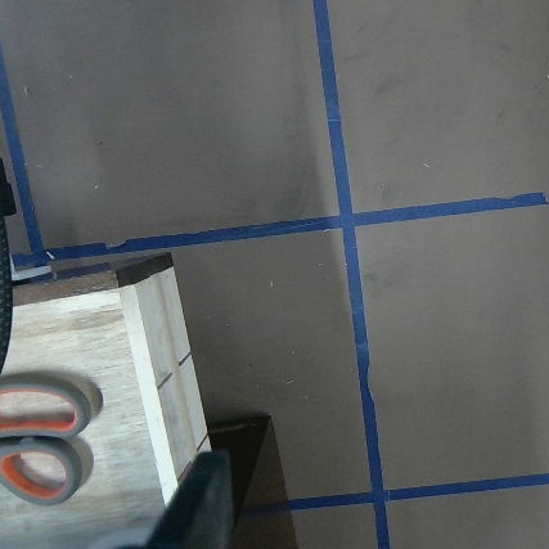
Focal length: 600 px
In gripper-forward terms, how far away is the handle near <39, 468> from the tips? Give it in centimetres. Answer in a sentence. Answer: The axial distance from the jaws to the handle near <39, 468> is 19.3 centimetres.
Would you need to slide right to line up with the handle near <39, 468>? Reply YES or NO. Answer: NO.
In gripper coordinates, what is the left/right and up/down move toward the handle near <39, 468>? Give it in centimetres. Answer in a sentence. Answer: In the tool frame, pointing the fingers straight at the handle near <39, 468> calls for a shift of 21.2 centimetres left and 10.2 centimetres down.
